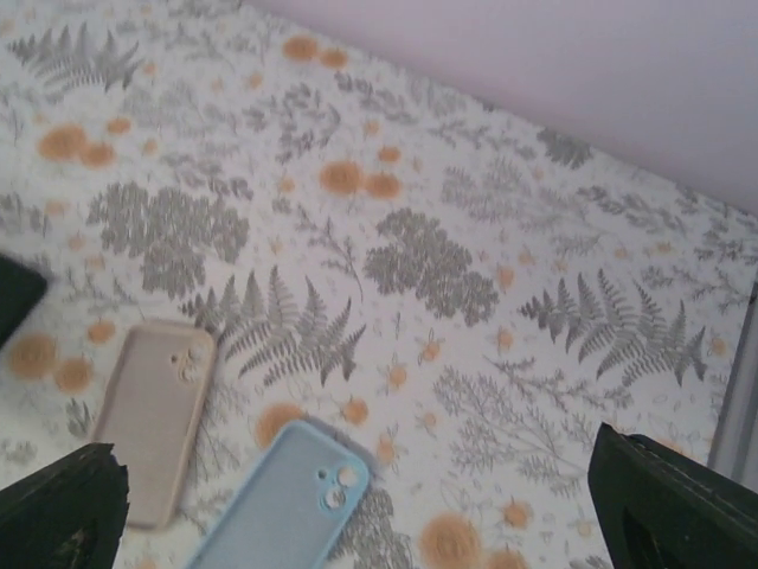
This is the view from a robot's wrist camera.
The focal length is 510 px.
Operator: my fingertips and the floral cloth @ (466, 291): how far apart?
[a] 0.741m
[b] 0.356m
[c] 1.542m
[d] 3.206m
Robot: b
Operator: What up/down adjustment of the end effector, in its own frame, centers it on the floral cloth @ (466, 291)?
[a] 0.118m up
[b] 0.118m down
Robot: b
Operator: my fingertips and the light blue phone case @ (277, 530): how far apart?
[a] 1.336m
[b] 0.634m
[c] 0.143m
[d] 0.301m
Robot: d
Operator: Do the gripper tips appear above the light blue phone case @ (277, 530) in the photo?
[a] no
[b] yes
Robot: b
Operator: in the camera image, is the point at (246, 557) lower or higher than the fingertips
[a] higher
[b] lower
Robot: b
